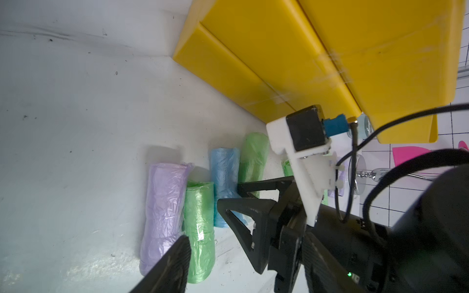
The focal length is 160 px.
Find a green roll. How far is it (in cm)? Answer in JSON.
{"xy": [199, 203], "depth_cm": 18.8}
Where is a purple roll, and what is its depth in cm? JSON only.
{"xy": [168, 175], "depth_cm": 17.0}
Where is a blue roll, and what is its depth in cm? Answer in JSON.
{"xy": [223, 157], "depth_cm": 21.8}
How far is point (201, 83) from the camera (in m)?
0.224
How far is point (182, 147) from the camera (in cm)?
20.7
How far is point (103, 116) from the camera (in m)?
0.156
